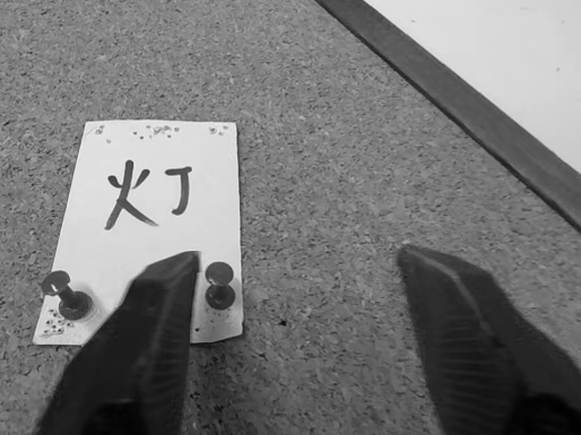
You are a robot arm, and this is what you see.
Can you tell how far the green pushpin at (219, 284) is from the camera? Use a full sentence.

Seen from the camera, the green pushpin at (219, 284) lies at a depth of 4.2 inches.

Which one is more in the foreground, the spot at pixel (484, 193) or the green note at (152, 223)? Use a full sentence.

In the depth comparison of the spot at pixel (484, 193) and the green note at (152, 223), the closer one is the green note at (152, 223).

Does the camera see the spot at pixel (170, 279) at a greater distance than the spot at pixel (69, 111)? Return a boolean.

false

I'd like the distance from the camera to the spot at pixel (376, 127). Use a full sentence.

The depth of the spot at pixel (376, 127) is 6.1 inches.

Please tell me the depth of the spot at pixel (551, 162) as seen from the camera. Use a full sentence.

The camera sees the spot at pixel (551, 162) at a depth of 6.1 inches.

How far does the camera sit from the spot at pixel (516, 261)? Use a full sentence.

The spot at pixel (516, 261) has a depth from the camera of 5.2 inches.

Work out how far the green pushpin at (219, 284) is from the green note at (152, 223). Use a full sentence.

The distance of the green pushpin at (219, 284) from the green note at (152, 223) is about 1.3 inches.

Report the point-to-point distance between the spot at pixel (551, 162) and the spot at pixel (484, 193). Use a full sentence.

The distance from the spot at pixel (551, 162) to the spot at pixel (484, 193) is 1.2 inches.

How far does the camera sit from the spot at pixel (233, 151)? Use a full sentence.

The distance from the camera to the spot at pixel (233, 151) is 5.6 inches.

